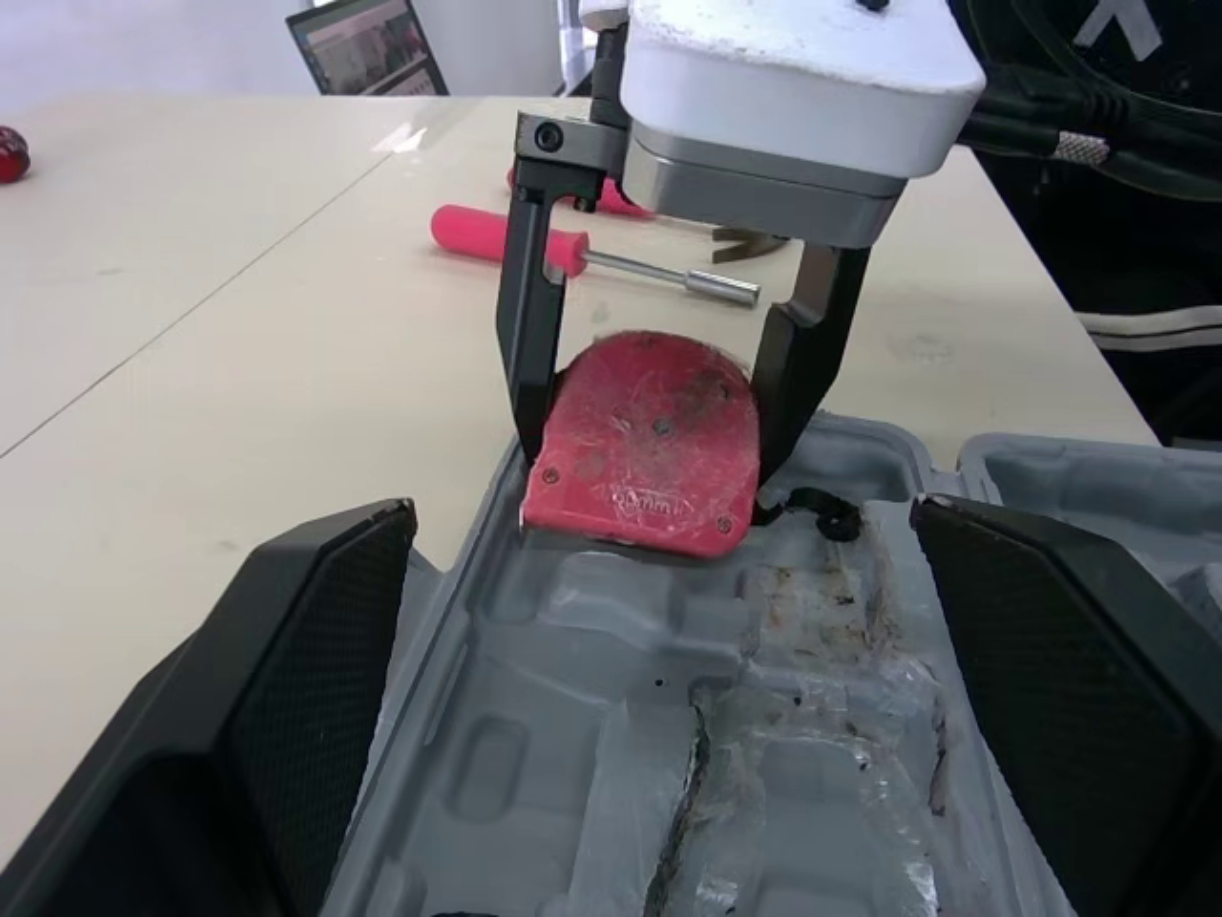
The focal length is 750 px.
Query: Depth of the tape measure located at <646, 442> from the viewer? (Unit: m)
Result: Around 0.191 m.
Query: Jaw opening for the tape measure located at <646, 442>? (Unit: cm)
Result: Best guess: 5.5 cm.
